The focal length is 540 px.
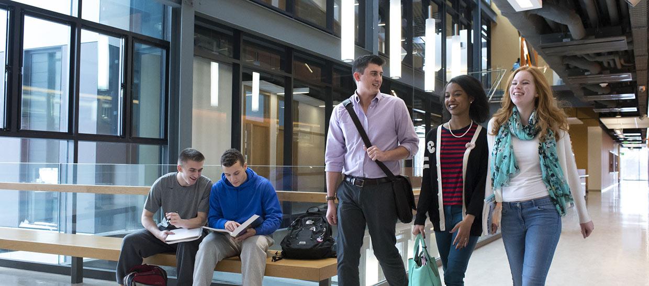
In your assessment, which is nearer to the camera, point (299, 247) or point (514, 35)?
point (299, 247)

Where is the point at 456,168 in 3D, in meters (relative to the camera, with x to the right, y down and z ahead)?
(0.59, 0.11, 2.38)

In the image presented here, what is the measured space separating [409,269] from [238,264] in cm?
124

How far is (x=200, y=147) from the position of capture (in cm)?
739

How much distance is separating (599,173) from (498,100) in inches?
720

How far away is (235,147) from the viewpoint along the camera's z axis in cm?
784

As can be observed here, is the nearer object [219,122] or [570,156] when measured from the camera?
[570,156]

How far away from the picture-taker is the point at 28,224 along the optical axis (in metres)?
4.84

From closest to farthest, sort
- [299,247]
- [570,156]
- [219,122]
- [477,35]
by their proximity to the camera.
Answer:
[570,156] → [299,247] → [219,122] → [477,35]

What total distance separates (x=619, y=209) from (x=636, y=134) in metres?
20.9

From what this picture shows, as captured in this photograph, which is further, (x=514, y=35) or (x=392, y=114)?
(x=514, y=35)

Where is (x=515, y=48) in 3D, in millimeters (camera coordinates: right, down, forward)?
(3654, -1799, 10227)

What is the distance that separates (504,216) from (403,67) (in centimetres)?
411

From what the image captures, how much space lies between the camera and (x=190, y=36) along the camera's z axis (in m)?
6.99

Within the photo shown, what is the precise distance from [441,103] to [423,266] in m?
0.80

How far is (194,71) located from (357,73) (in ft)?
17.0

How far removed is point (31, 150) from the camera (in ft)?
19.1

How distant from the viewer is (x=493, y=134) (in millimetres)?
2387

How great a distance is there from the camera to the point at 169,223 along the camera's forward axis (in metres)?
3.68

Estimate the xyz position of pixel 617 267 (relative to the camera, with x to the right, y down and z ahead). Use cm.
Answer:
(291, 124, 531)

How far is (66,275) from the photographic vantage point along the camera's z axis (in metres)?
4.86

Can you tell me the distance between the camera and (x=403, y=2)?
24.8 feet

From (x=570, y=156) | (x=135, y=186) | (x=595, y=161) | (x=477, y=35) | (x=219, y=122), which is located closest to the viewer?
(x=570, y=156)
